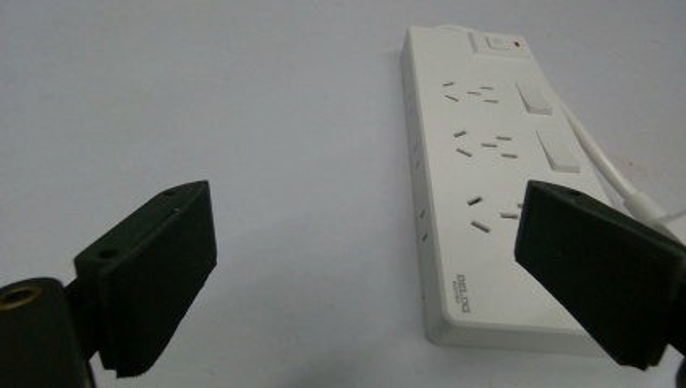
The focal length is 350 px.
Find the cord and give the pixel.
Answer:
(602, 173)

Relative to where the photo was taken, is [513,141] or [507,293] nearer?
[507,293]

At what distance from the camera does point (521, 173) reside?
0.559ft

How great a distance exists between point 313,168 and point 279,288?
0.071 m

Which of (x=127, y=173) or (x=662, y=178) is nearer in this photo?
(x=127, y=173)

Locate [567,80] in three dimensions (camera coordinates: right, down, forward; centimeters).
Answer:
(17.0, -8.7, 26.4)

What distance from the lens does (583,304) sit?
0.256 ft

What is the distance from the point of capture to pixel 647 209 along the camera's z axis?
0.164 meters

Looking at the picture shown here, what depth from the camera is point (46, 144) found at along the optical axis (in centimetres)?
19.6

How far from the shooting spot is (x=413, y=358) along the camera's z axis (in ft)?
0.460

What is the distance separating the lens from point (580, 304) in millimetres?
79

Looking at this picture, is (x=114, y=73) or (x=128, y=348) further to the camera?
(x=114, y=73)

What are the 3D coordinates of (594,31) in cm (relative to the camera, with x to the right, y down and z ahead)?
(22.7, -14.7, 31.5)

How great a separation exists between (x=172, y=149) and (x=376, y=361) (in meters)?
0.156

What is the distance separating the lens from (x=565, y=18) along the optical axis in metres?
0.328

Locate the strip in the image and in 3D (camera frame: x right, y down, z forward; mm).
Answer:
(492, 177), at (72, -8, 169)

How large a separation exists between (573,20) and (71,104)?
0.414 metres

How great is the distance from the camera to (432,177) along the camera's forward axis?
167 mm

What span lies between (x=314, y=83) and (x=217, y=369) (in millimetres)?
185
